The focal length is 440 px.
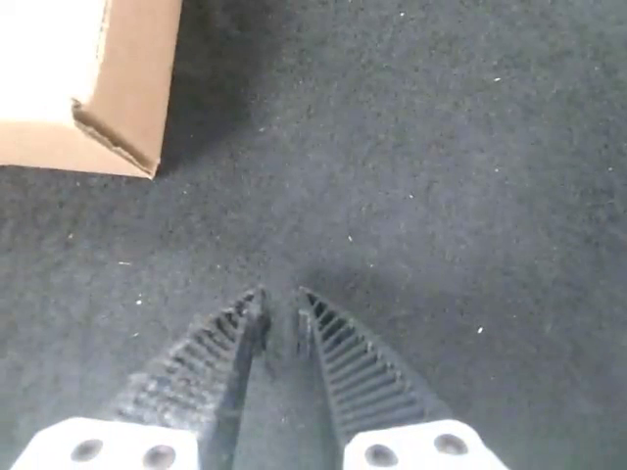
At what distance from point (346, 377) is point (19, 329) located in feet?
0.35

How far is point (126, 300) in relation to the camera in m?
0.14

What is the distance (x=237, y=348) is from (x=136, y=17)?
0.09 meters

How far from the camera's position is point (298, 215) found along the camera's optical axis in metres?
0.14

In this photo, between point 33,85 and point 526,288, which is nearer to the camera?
point 33,85

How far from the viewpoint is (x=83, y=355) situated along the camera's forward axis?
0.14m

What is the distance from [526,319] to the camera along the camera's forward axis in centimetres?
13.5

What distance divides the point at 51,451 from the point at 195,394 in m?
0.03

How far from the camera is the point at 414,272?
0.451 feet

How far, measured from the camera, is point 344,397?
0.294ft

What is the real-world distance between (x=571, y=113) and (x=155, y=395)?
14.3 centimetres

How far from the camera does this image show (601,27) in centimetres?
14.3

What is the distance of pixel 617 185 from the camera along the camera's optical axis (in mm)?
138

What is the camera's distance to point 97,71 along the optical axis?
0.10 metres

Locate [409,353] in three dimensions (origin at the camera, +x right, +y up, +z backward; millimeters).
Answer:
(31, -38, -135)

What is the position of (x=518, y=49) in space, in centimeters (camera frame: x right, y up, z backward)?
(6.8, 5.8, -14.3)

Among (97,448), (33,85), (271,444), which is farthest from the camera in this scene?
(271,444)

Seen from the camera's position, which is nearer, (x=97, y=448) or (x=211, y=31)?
(x=97, y=448)

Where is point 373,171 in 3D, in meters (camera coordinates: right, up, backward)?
(0.021, 0.018, -0.141)

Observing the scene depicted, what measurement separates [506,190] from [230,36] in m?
0.10

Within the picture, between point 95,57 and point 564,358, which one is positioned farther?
point 564,358

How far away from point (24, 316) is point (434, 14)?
162 mm

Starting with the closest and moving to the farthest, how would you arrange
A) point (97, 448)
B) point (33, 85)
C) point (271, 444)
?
point (97, 448) < point (33, 85) < point (271, 444)
